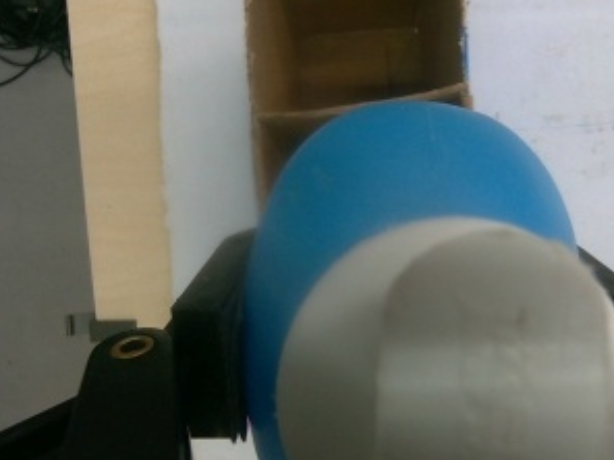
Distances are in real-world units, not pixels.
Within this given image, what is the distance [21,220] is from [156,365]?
1.324 m

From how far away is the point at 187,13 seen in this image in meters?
0.393

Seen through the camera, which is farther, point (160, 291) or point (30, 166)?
point (30, 166)

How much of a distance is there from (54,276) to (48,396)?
0.310 metres

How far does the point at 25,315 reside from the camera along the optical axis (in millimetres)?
1204

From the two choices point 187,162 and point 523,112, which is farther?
point 187,162

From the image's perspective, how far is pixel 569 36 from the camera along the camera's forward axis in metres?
0.334

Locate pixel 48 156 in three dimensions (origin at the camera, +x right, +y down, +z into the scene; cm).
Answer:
(-63.8, -18.4, 117.8)

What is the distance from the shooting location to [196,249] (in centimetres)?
40.2

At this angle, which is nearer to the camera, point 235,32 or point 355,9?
point 355,9

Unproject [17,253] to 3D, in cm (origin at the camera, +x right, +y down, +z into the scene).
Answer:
(-72.5, 6.0, 120.1)

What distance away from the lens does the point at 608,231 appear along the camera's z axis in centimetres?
33.5

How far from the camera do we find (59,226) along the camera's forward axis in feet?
3.865

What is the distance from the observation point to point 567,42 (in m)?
0.334

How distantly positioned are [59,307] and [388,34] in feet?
3.722

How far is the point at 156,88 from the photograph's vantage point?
40.7cm

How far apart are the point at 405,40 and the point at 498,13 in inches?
3.04
